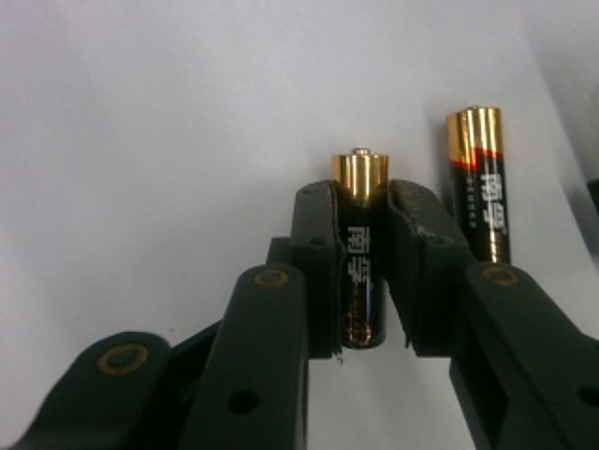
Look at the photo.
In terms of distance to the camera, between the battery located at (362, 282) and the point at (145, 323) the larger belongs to the point at (145, 323).
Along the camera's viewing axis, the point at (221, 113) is 0.112 meters out.
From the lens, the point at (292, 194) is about 0.113 meters away.
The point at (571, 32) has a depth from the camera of 0.110 meters.
